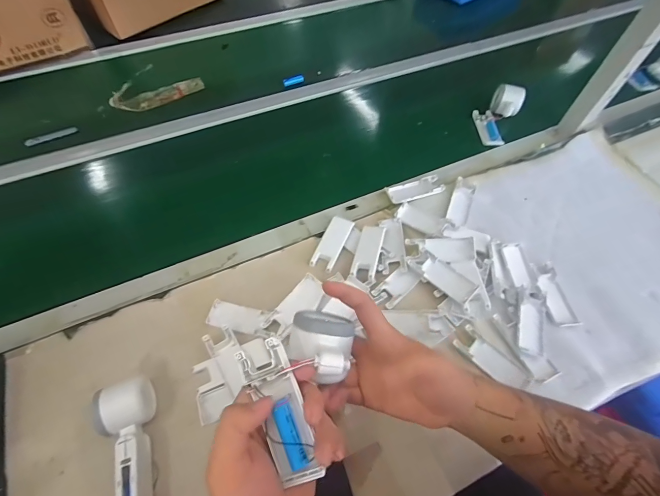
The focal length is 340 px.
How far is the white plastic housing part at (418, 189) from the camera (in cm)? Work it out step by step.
Endpoints: (390, 200), (444, 184)
Real size ~ 10.4 cm
Size in pixels = sqrt((444 - 390)**2 + (200 - 184)**2) = 56 px
Distance from the camera = focal length * real size / size in pixels = 340 * 10.4 / 56 = 63.1 cm
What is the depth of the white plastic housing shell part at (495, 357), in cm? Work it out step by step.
Endpoints: (463, 330), (528, 385)
Real size ~ 12.0 cm
Size in pixels = sqrt((528 - 463)**2 + (385 - 330)**2) = 85 px
Distance from the camera = focal length * real size / size in pixels = 340 * 12.0 / 85 = 48.0 cm
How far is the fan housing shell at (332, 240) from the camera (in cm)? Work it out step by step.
Endpoints: (339, 216), (313, 266)
Real size ~ 9.5 cm
Size in pixels = sqrt((339 - 313)**2 + (266 - 216)**2) = 56 px
Distance from the camera = focal length * real size / size in pixels = 340 * 9.5 / 56 = 57.7 cm
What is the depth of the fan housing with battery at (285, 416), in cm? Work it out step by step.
Endpoints: (254, 339), (307, 482)
Real size ~ 11.7 cm
Size in pixels = sqrt((307 - 254)**2 + (482 - 339)**2) = 153 px
Distance from the camera = focal length * real size / size in pixels = 340 * 11.7 / 153 = 26.0 cm
